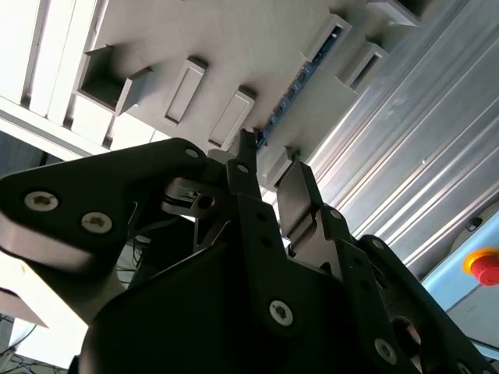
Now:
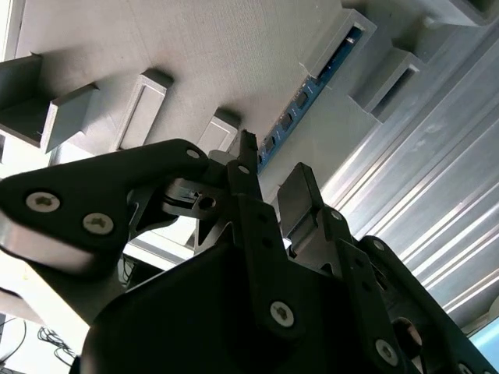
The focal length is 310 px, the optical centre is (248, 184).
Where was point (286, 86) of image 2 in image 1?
[290, 69]
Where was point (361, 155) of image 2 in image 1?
[346, 121]
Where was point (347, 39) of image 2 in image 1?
[332, 34]
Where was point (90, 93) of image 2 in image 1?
[146, 74]
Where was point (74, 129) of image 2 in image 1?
[133, 101]
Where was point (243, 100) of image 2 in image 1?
[258, 80]
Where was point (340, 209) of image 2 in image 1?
[331, 167]
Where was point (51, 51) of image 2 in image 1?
[120, 43]
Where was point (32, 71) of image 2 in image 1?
[105, 58]
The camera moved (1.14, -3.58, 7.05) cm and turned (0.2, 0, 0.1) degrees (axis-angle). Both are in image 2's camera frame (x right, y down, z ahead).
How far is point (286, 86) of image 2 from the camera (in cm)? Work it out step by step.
Same point in image 1: (290, 69)
Lens distortion: small
Corrected for the turn = (290, 69) rotated by (-0.2, 0, -0.1) degrees = (290, 70)
Parallax in y = 70 - 86 = -16 px
Pixels from centre = 70 - 184 = -114 px
Depth = (focal length · move down - pixels from centre · move ahead) / parallax = (310 · (-3.58) - (-114) · 7.05) / (-16) = (-1109.8 - (-803.7)) / (-16) = -306.1 / (-16) = 19.1 cm
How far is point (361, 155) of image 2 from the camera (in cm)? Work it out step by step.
Same point in image 1: (346, 121)
Lens distortion: small
Corrected for the turn = (346, 121) rotated by (-0.2, 0, -0.1) degrees = (346, 122)
Parallax in y = 122 - 155 = -33 px
Pixels from centre = 122 - 184 = -62 px
Depth = (focal length · move down - pixels from centre · move ahead) / parallax = (310 · (-3.58) - (-62) · 7.05) / (-33) = (-1109.8 - (-437.1)) / (-33) = -672.7 / (-33) = 20.4 cm
